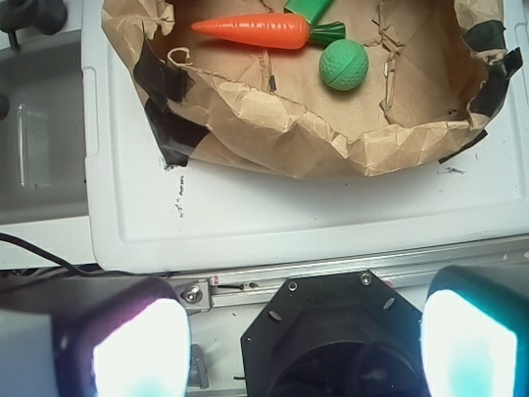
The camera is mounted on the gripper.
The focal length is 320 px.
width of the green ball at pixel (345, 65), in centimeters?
4.0 centimeters.
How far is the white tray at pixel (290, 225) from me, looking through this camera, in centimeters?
27.7 centimeters.
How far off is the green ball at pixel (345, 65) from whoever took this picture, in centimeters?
26.0 centimeters.
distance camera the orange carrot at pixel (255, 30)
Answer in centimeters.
26.4 centimeters.
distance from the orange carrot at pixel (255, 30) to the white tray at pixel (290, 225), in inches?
6.5 inches.
